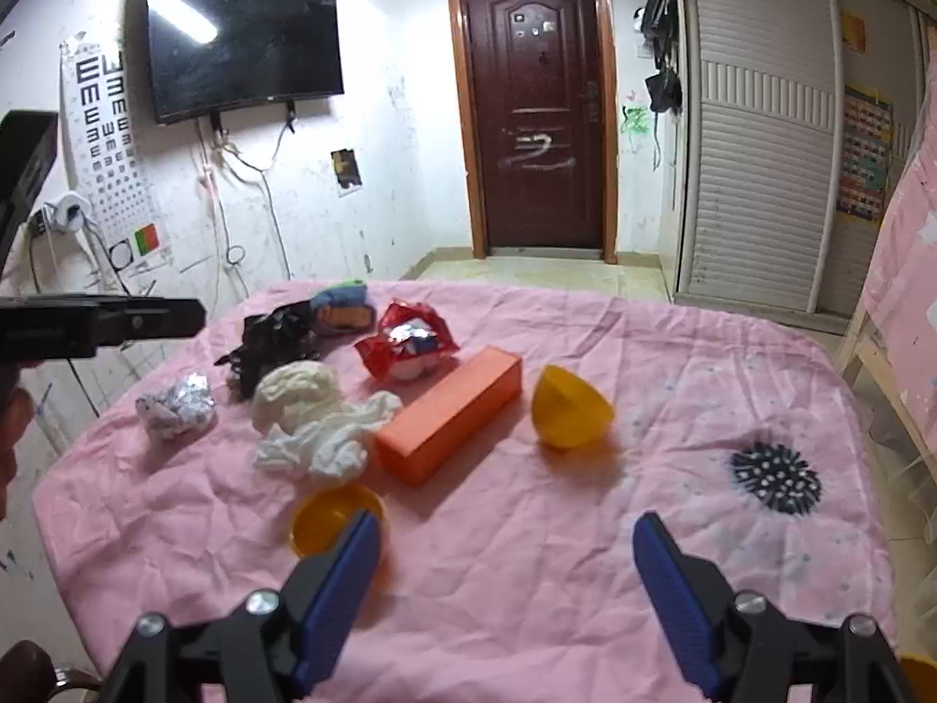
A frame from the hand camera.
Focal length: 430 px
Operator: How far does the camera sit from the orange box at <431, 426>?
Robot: About 0.193 metres
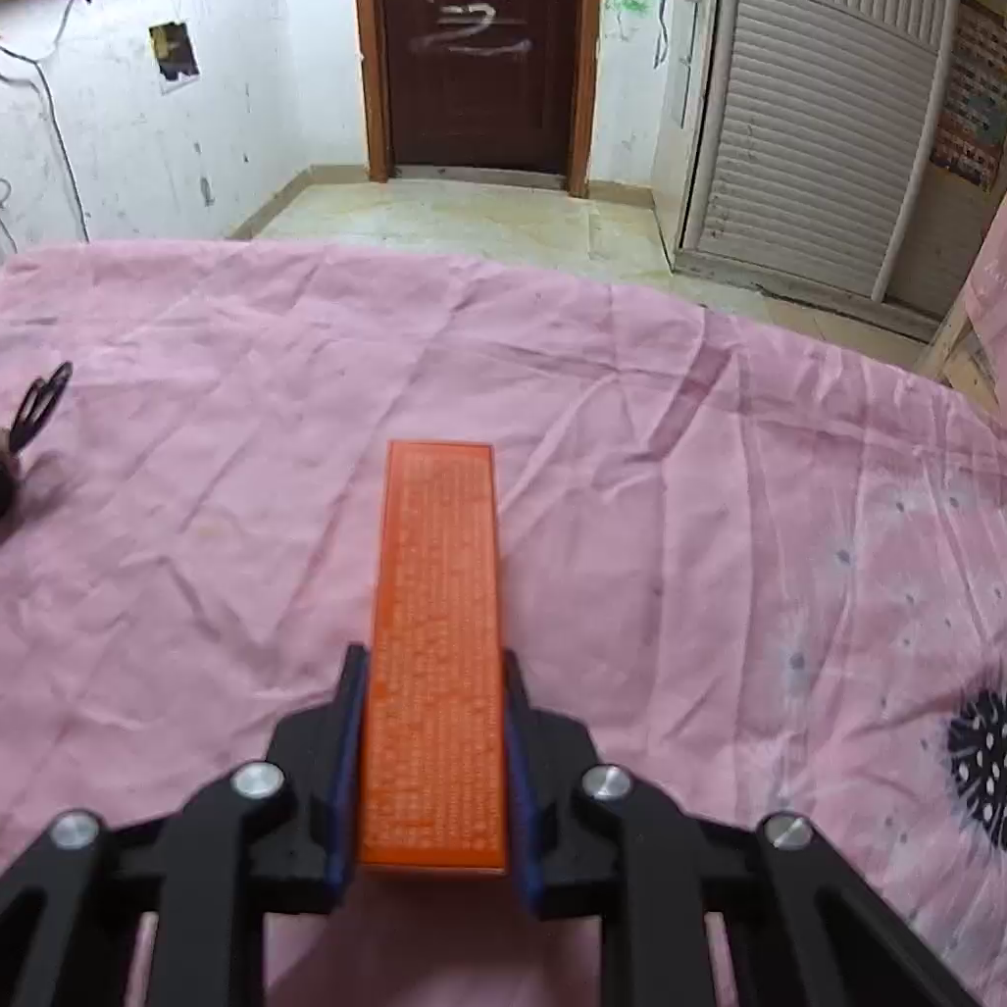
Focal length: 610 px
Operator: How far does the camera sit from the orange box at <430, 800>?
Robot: About 0.089 metres
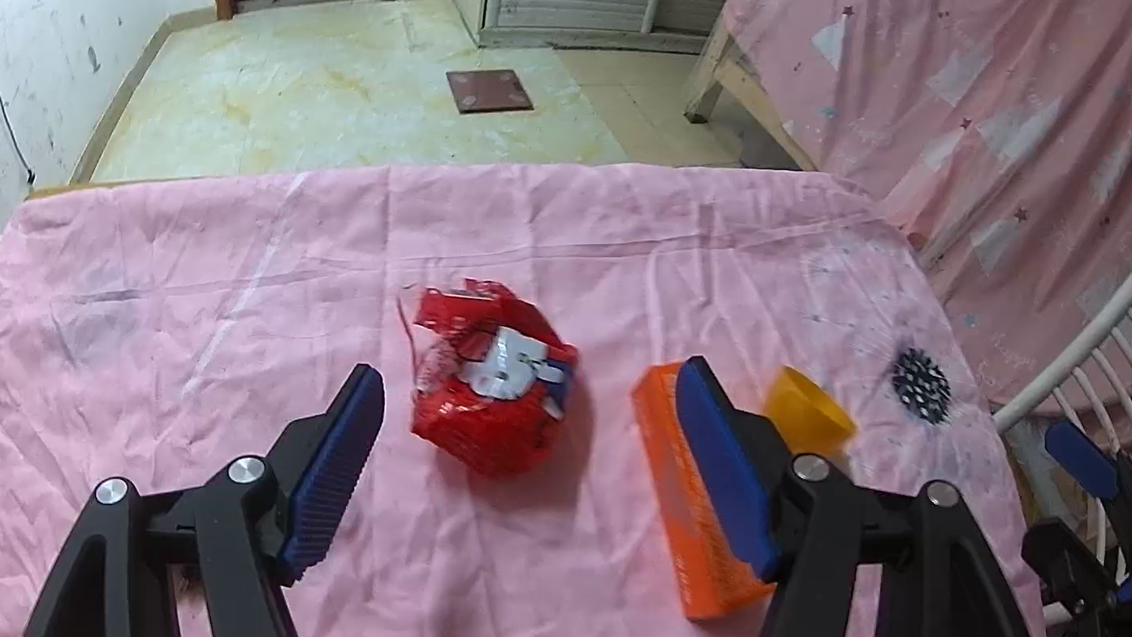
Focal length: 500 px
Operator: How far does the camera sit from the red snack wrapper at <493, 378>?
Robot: About 0.150 metres
